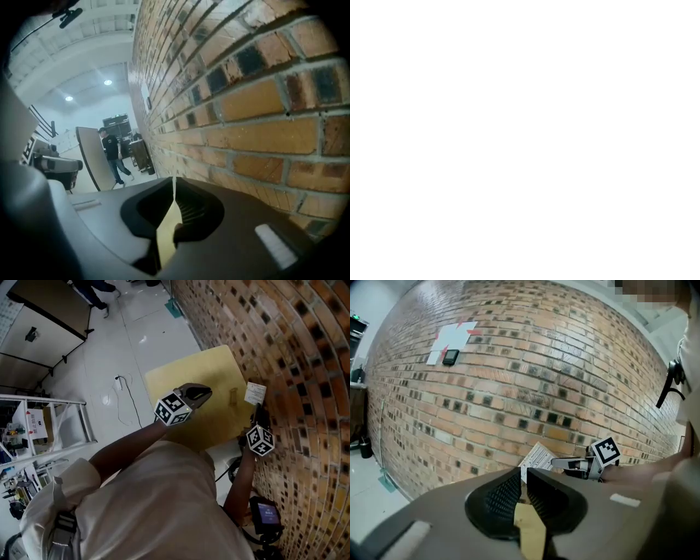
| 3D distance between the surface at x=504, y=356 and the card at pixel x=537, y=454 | 45.2 cm |
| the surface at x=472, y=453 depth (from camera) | 42.4 cm |
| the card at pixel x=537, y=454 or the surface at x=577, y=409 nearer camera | the card at pixel x=537, y=454 |
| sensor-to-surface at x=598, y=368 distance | 41.8 cm |
